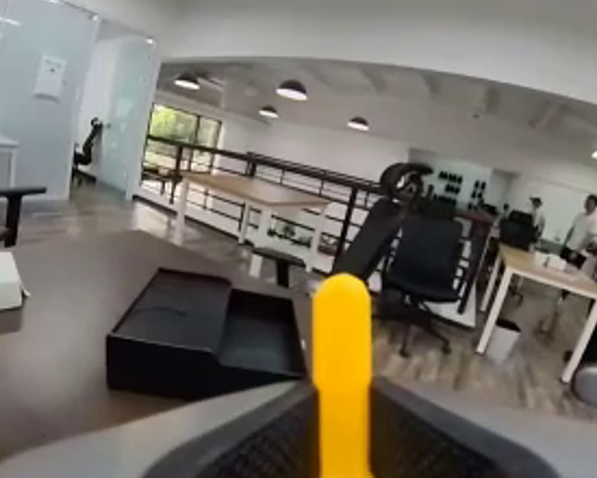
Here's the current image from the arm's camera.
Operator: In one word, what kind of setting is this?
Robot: Office
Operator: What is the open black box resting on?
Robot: The open black box is resting on a dark brown tabletop.
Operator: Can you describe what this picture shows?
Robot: A gripper with a yellow part is held near an open black box on a dark table, with desks, office chairs, a railing and a couple of people in the background.
Operator: What's the length of the vector from the point located at (344, 413) to the spot at pixel (498, 144) (m)? Round it. Reply in plain English.
Robot: About 4.8 metres, straight-line.
Operator: What's the distance from my viewpoint to the spot at pixel (493, 124) (m)? Round it. Reply in plain English.
Robot: The camera is 3.8 metres from the spot at pixel (493, 124).
